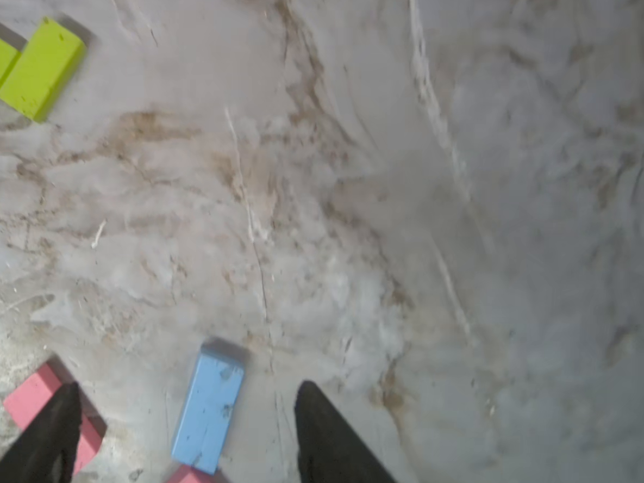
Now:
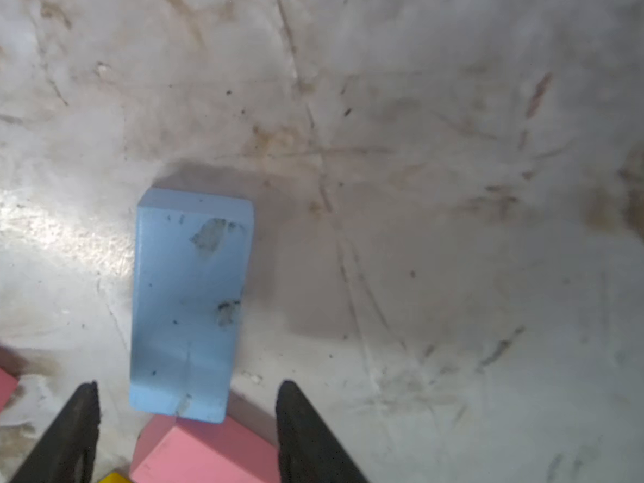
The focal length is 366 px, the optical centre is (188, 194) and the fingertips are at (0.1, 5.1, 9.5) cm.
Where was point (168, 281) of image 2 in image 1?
[205, 390]
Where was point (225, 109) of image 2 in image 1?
[238, 321]
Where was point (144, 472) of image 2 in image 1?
out of view
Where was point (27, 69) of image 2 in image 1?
[164, 286]
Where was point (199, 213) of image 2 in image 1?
[224, 361]
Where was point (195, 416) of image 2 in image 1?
[201, 468]
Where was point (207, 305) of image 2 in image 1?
[219, 405]
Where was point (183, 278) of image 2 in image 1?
[212, 390]
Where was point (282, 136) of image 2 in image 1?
[257, 337]
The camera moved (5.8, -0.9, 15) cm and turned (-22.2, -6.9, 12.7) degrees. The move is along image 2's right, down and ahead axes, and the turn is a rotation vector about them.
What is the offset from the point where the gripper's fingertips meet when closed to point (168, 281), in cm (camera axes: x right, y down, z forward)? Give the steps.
In image 1: (205, 390)
Lens distortion: small
Without the rotation = (205, 390) rotated by (22.2, 6.9, -12.7) degrees = (269, 223)
Parallax in x = 269 - 168 = 101 px
Pixels from centre = 269 - 188 = 81 px
Depth = (focal length * move right - pixels from centre * move ahead) / parallax = (366 * 5.8 - 81 * 15) / 101 = (2122.8 - 1215) / 101 = 907.8 / 101 = 9.0 cm
Right of the camera = (x - centre x) * depth / focal length = (168 - 188) * 9.0 / 366 = -0.5 cm
Down from the camera = (y - centre y) * depth / focal length = (281 - 194) * 9.0 / 366 = 2.1 cm
Offset = (right, down, depth) - fingertips = (-0.5, 2.1, 9.0) - (0.1, 5.1, 9.5) = (-0.6, -3.0, -0.5) cm
Between the fingers? no
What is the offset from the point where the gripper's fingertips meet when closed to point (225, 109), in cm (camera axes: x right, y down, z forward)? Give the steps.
In image 1: (238, 321)
Lens distortion: small
Without the rotation = (238, 321) rotated by (22.2, 6.9, -12.7) degrees = (291, 158)
Parallax in x = 291 - 225 = 66 px
Pixels from centre = 291 - 188 = 103 px
Depth = (focal length * move right - pixels from centre * move ahead) / parallax = (366 * 5.8 - 103 * 15) / 66 = (2122.8 - 1545) / 66 = 577.8 / 66 = 8.8 cm
Right of the camera = (x - centre x) * depth / focal length = (225 - 188) * 8.8 / 366 = 0.9 cm
Down from the camera = (y - centre y) * depth / focal length = (109 - 194) * 8.8 / 366 = -2.0 cm
Offset = (right, down, depth) - fingertips = (0.9, -2.0, 8.8) - (0.1, 5.1, 9.5) = (0.8, -7.1, -0.7) cm
Between the fingers? no
